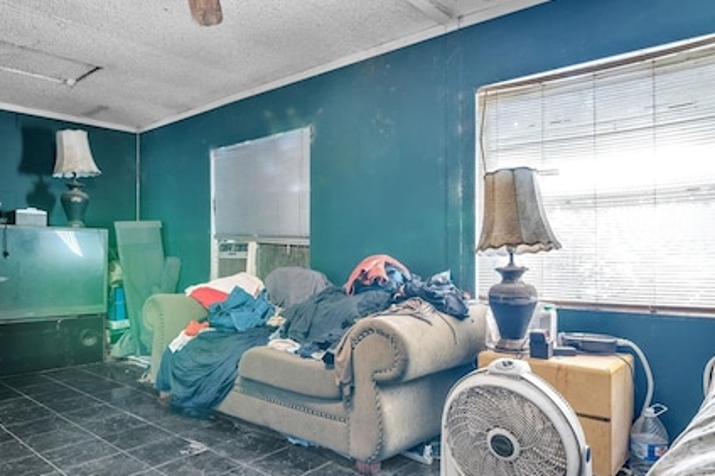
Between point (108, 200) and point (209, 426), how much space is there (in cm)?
346

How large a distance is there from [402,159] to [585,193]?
3.92 feet

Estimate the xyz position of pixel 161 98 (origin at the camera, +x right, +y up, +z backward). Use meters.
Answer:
(-1.79, 1.26, -4.82)

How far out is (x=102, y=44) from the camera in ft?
11.7

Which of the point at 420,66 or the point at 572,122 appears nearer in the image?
the point at 572,122

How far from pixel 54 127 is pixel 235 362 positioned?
11.9ft

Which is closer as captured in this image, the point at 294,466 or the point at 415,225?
the point at 294,466

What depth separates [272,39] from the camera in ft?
11.5

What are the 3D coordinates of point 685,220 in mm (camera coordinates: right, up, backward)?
(1495, 79, -2430)

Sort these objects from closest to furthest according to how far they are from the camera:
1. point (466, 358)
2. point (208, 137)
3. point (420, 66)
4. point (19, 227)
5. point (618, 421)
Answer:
point (618, 421), point (466, 358), point (420, 66), point (19, 227), point (208, 137)

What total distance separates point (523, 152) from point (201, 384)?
2.30m

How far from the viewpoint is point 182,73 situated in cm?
415

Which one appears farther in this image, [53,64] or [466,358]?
[53,64]

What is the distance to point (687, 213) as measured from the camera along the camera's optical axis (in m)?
2.43

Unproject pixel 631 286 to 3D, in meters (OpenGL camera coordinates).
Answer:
(1.33, -0.23, -2.57)

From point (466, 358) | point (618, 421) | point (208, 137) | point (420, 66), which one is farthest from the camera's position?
point (208, 137)

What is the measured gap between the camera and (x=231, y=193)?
480 centimetres

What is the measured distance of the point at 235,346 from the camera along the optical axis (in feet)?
10.4

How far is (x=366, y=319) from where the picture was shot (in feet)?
7.87

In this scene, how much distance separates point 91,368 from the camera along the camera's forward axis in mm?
4461

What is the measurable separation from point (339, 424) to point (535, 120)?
190 cm

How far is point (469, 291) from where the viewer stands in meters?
3.14

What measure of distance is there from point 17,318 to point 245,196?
6.74ft
